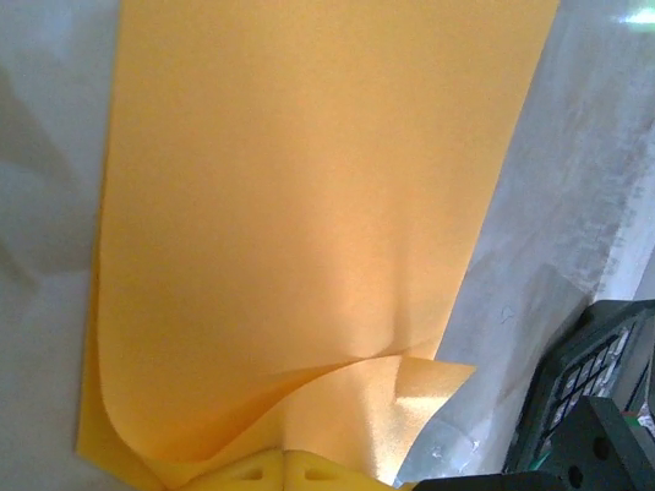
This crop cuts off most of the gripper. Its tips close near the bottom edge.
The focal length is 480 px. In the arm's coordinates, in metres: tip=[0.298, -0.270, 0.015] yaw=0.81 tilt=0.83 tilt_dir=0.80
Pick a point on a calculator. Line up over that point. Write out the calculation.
Calculator: pixel (593, 369)
Where the gripper would land: (274, 468)
Offset right in the image ≈ 0.236 m
Offset up in the image ≈ -0.085 m (measured in the arm's xy plane; from this camera angle, the point appears above the landing spot)
Image right, in the arm's axes = (cos(yaw), sin(yaw)) = (cos(0.81), sin(0.81)) = (0.689, 0.724)
Image up, in the arm's axes = (-sin(yaw), cos(yaw)) = (-0.724, 0.689)
Move = offset right × image right + offset up × image up = 0.236 × (0.689, 0.724) + (-0.085) × (-0.724, 0.689) = (0.224, 0.112) m
New position = tip + move = (0.298, -0.270) + (0.224, 0.112) = (0.522, -0.158) m
Distance to move = √(0.224² + 0.112²) = 0.250 m
Lined up before the move (within 0.02 m)? 0.250 ≥ 0.02, so no
